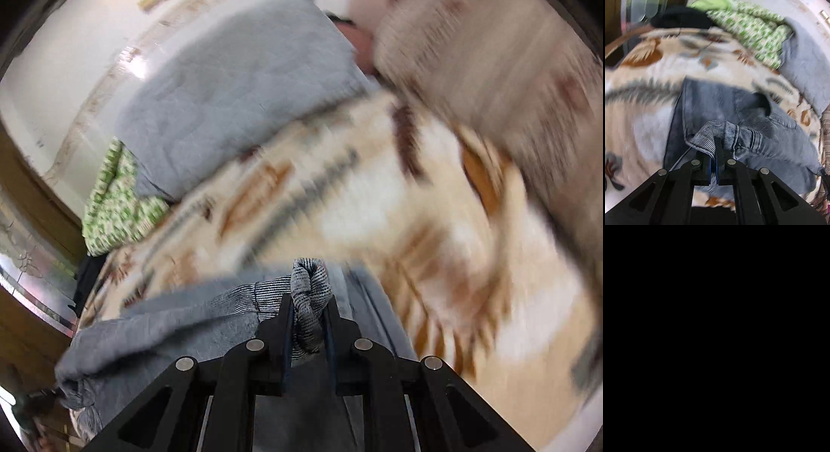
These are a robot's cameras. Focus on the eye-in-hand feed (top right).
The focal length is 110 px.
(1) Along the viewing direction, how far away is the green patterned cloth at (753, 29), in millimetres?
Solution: 351 mm
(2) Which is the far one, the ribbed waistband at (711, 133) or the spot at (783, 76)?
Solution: the spot at (783, 76)
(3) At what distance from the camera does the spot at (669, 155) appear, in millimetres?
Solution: 151 mm
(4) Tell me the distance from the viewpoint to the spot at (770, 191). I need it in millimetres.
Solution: 45 mm
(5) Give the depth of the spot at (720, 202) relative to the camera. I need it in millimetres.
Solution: 154 mm
